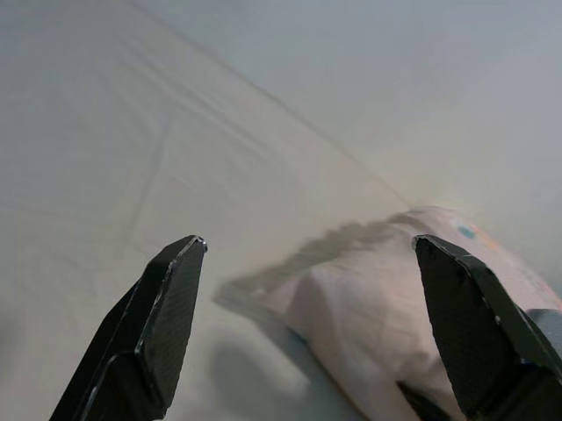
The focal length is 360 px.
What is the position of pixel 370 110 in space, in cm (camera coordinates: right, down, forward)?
(20.1, -23.3, 84.6)

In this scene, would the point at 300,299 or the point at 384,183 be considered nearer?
the point at 300,299

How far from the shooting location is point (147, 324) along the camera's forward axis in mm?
71

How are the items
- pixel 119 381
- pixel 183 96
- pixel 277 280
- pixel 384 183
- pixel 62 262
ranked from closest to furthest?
pixel 119 381 → pixel 62 262 → pixel 277 280 → pixel 183 96 → pixel 384 183

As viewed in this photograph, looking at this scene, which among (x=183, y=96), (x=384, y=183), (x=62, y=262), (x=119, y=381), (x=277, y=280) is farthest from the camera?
(x=384, y=183)

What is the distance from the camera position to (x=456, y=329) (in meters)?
0.085

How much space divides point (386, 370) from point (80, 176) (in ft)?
1.064

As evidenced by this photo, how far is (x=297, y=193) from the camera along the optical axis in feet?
1.862

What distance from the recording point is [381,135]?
0.878m

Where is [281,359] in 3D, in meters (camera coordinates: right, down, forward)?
(-0.003, 0.134, 0.323)

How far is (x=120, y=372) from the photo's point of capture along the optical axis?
6.6 cm

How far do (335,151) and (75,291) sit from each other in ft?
2.103

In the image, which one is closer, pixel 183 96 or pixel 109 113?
pixel 109 113

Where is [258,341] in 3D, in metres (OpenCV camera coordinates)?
(-0.023, 0.118, 0.322)

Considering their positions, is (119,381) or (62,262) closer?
(119,381)

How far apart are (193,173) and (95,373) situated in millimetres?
399

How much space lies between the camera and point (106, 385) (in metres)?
0.062

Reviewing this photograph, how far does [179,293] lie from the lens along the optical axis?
8.7 cm

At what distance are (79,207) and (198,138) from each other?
0.222 metres

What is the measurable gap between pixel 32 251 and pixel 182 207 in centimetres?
14.8

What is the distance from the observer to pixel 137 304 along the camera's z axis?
0.075m

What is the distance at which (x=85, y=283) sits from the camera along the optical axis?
275 mm

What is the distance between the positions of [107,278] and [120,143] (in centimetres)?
18.3
